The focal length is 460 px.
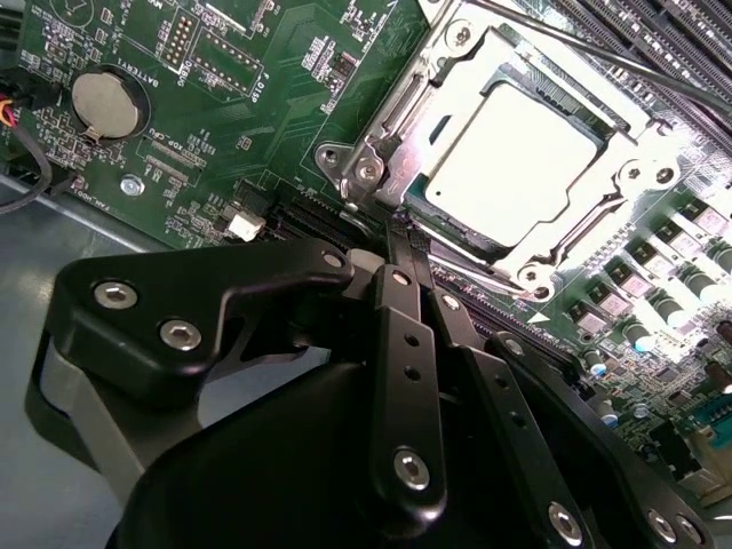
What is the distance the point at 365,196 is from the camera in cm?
15.2

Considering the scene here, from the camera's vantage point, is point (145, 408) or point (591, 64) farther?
point (591, 64)

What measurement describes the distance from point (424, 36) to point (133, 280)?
0.103m

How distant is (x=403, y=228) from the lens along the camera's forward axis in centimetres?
15.3

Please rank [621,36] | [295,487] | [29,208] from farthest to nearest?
1. [29,208]
2. [621,36]
3. [295,487]

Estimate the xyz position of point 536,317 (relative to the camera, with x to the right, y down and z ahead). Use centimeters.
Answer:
(6.8, 1.8, 17.9)

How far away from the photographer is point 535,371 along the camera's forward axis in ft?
0.368

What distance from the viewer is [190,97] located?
140mm

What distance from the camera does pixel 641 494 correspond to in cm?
8.3

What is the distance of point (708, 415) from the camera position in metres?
0.199

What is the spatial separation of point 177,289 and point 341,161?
8.2cm

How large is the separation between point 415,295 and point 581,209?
69 mm

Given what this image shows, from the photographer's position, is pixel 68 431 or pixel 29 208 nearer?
pixel 68 431

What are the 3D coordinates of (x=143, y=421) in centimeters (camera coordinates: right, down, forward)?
(-3.3, 2.3, 6.8)

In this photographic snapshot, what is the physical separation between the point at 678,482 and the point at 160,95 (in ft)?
0.820

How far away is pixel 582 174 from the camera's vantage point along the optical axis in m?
0.139

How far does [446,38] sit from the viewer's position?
0.123 m

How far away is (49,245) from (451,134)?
13.7cm

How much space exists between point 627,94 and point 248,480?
144mm

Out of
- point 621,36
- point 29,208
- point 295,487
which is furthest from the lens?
point 29,208

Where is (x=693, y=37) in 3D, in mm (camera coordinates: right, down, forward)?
(91, -65, 124)

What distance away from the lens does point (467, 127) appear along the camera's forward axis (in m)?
0.134

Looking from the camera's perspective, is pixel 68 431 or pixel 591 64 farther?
pixel 591 64
